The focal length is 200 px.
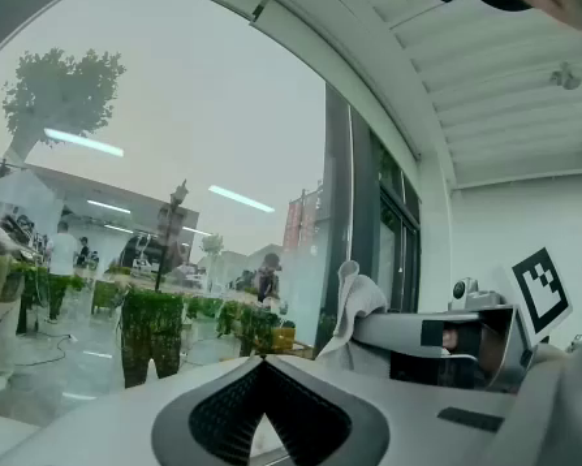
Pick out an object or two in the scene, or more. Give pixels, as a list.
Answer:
- window glass [99, 195]

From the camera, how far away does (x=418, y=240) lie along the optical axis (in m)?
1.610

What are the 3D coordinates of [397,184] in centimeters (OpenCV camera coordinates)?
(75.6, -35.5, 135.4)

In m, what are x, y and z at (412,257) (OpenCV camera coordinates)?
(1.006, 0.173, 1.541)

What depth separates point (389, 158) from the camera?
1307 millimetres

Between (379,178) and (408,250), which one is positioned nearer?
(379,178)

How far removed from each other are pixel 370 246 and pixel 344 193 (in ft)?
1.178

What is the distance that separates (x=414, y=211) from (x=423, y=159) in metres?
0.640

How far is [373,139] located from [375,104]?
0.367m

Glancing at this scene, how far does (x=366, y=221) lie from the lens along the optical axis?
0.987 metres

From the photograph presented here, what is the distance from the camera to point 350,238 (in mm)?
1011

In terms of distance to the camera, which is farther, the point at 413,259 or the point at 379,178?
the point at 413,259

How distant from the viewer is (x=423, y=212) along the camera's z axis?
1.672 metres

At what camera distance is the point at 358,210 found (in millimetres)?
1037

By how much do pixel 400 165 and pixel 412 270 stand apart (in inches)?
32.01

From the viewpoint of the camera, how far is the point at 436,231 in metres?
1.567

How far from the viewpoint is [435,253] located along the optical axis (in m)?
1.523
